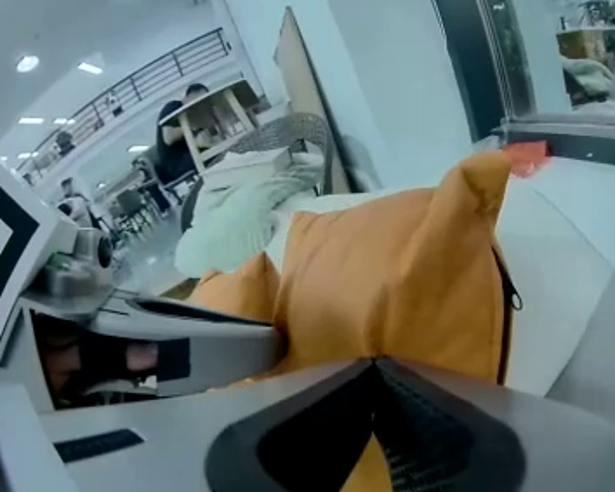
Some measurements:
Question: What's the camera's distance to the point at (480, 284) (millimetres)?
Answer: 95

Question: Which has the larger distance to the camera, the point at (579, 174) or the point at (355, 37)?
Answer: point at (355, 37)

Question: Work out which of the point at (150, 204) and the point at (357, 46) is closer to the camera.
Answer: point at (357, 46)

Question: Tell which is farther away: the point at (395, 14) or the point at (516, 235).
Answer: point at (395, 14)

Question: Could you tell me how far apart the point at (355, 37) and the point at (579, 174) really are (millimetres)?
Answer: 512

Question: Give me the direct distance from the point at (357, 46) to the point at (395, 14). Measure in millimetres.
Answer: 120

